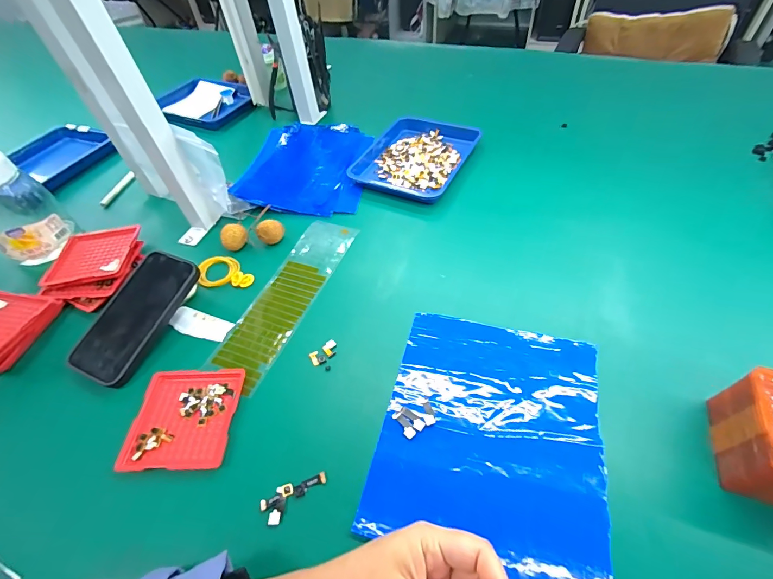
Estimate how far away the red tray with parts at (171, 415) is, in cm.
37.6
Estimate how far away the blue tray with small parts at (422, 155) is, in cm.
64.5
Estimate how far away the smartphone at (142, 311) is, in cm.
43.6
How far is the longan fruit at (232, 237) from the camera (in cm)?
52.9
